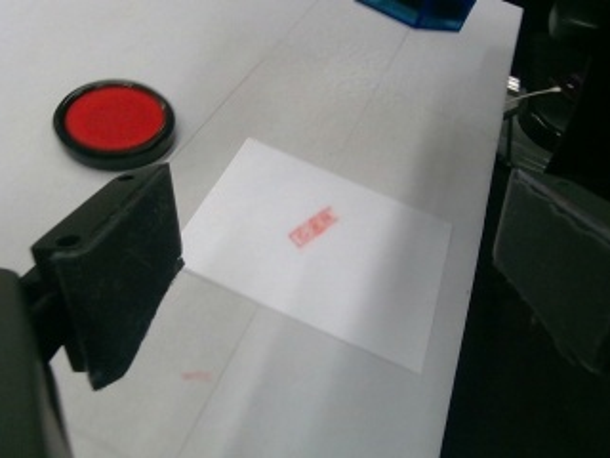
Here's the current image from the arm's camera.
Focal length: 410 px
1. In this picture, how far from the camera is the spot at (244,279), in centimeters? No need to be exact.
22
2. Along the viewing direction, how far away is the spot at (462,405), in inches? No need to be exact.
8
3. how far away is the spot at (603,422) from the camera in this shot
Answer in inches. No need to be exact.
8
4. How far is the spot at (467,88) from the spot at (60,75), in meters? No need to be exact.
0.32
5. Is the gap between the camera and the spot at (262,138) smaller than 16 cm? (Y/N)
N
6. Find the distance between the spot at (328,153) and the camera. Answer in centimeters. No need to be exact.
29
